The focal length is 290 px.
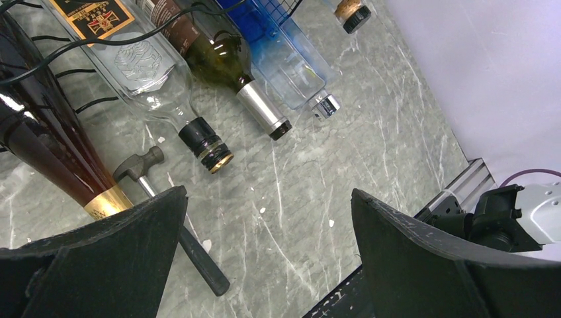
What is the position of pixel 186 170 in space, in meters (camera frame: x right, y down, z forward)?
(-0.104, 0.011, 0.318)

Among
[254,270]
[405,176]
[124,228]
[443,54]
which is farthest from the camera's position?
[443,54]

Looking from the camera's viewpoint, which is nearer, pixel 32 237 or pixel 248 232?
pixel 32 237

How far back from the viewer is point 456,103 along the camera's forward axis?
0.662m

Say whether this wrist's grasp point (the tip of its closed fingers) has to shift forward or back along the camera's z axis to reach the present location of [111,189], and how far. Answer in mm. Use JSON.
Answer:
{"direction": "forward", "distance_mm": 82}

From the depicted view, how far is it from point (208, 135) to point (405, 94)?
468 mm

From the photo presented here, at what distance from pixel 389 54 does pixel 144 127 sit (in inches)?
20.18

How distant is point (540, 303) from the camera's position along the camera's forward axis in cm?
4.7

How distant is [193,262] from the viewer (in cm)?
28.6

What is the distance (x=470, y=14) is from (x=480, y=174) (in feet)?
1.133

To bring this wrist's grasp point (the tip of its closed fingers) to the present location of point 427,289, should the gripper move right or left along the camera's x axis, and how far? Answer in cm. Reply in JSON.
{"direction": "right", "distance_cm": 4.5}

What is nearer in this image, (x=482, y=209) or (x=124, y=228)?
(x=124, y=228)

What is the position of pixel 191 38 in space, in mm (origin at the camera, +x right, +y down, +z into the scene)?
(-90, -124, 288)

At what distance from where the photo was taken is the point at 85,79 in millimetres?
292

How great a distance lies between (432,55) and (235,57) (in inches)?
21.92

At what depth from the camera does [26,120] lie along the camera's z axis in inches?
8.17

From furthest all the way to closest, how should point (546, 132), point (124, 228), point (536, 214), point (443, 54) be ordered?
point (443, 54) > point (546, 132) > point (536, 214) > point (124, 228)

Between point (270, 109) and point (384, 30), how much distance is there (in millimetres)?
444

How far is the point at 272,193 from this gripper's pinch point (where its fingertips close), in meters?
0.215

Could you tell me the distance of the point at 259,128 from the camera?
15.06 inches

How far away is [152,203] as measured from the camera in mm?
114

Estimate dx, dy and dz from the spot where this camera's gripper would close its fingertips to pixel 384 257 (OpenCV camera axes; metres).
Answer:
(0.044, 0.018, -0.045)

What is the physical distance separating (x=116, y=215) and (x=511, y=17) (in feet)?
2.394

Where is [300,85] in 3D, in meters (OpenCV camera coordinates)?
(0.026, -0.093, 0.351)

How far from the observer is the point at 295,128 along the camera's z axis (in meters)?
0.413

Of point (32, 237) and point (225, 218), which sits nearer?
point (32, 237)

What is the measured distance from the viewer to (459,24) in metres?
0.605
